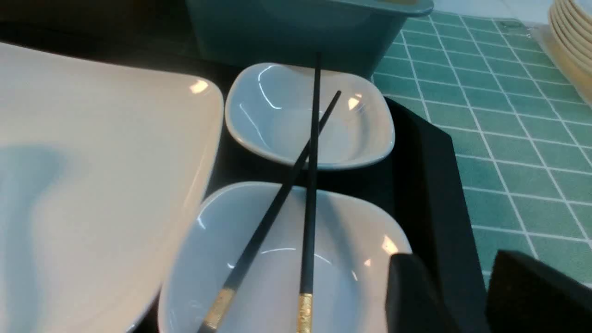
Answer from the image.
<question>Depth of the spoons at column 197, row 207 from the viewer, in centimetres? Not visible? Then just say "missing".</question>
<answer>missing</answer>
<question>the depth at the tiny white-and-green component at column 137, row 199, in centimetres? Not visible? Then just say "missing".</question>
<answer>missing</answer>
